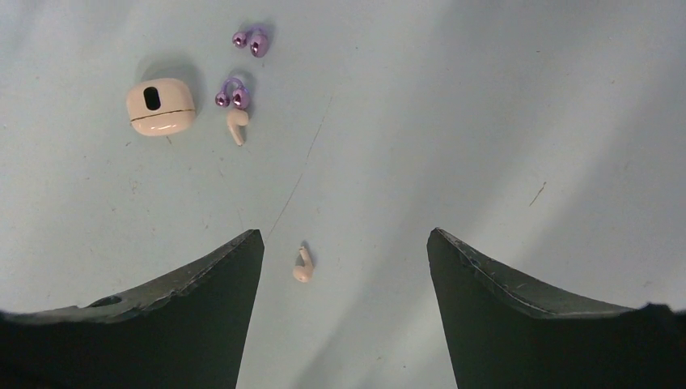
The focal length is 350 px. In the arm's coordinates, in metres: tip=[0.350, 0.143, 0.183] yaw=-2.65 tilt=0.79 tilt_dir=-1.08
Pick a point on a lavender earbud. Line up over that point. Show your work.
Lavender earbud: at (239, 97)
Where the gripper would land: (345, 197)
Error right in the picture ≈ -0.090 m
Error up in the picture ≈ 0.086 m
Picture right, in the arm's axes = (cos(yaw), sin(yaw)) = (cos(-2.65), sin(-2.65)) = (-0.882, -0.472)
Picture up, in the arm's axes = (-sin(yaw), cos(yaw)) = (0.472, -0.882)
Move = error right × picture right + error up × picture up = -0.090 × (-0.882, -0.472) + 0.086 × (0.472, -0.882) = (0.120, -0.033) m
Goal = tip + move = (0.350, 0.143) + (0.120, -0.033) = (0.470, 0.110) m
Distance to move = √(0.120² + (-0.033)²) = 0.124 m
Lined up before the move (within 0.02 m)? 0.124 ≥ 0.02, so no
